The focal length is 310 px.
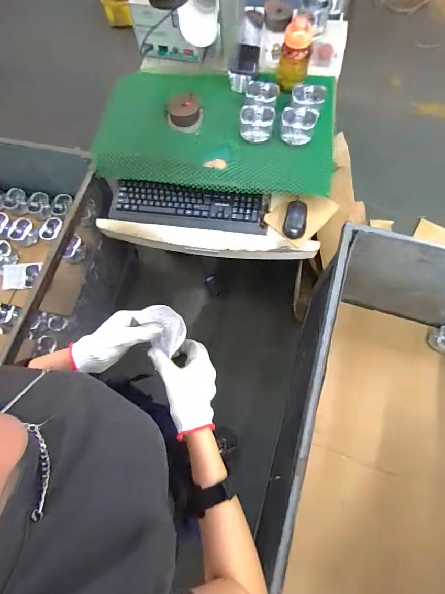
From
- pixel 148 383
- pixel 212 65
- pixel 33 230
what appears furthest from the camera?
pixel 33 230

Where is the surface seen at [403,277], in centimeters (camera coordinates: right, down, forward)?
(60.0, -6.3, 102.6)

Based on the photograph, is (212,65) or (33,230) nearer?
(212,65)

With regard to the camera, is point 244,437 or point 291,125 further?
point 244,437

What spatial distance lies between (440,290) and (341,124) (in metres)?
1.153

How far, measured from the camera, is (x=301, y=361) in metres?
1.392

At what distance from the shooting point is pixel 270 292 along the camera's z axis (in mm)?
1544

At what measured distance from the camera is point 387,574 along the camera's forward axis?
42.31 inches

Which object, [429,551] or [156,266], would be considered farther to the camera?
[156,266]

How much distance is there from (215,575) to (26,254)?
47.80 inches

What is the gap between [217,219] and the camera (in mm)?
906

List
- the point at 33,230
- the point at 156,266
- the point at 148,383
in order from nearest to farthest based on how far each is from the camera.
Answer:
the point at 148,383 → the point at 33,230 → the point at 156,266

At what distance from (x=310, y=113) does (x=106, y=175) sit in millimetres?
630

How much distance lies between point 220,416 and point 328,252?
83.1cm

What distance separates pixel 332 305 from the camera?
32.10 inches

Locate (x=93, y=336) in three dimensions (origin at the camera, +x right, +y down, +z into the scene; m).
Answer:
(-0.187, 0.057, 0.451)

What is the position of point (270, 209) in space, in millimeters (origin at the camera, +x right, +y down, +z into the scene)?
(139, -250, 892)

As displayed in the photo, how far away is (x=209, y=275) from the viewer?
5.242 feet

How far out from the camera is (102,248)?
121.0 centimetres

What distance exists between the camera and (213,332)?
1583 mm

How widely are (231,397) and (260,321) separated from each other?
15.37 inches

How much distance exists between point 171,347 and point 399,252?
79.4 centimetres

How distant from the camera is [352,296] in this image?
1.254 m
